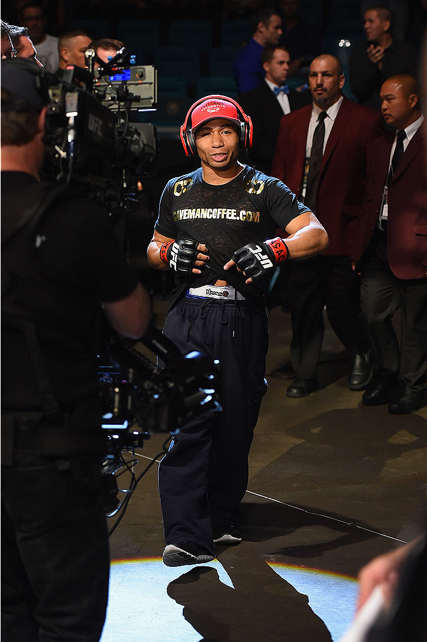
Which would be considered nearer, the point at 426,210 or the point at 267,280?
the point at 267,280

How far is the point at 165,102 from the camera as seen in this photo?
30.8ft

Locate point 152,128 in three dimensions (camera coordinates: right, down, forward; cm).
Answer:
(-21, -64, 276)

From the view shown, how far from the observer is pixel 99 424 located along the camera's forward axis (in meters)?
2.17

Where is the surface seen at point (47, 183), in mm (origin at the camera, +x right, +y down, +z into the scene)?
(-416, -343, 2059)

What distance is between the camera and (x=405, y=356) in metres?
5.67

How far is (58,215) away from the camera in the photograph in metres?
2.02

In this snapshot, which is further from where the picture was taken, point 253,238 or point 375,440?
point 375,440

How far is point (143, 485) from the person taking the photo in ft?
14.7

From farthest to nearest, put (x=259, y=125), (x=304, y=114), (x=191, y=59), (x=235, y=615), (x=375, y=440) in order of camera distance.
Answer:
(x=191, y=59) > (x=259, y=125) > (x=304, y=114) > (x=375, y=440) > (x=235, y=615)

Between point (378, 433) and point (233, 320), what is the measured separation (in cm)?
198

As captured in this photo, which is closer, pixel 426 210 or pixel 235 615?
pixel 235 615

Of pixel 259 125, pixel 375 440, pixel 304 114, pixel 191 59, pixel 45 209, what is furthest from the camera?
pixel 191 59

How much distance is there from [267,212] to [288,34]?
21.0 ft

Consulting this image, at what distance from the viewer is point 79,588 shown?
209cm

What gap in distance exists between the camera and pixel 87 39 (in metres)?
6.26

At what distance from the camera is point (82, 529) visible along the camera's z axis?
2.10 meters

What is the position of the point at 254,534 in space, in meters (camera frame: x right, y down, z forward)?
(0.20, 1.02, 3.93)

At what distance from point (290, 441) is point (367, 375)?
52.2 inches

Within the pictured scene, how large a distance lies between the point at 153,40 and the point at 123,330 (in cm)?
951

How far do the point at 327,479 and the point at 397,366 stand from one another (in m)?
1.59

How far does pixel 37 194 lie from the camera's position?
6.58 feet

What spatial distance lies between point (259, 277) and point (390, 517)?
145 centimetres
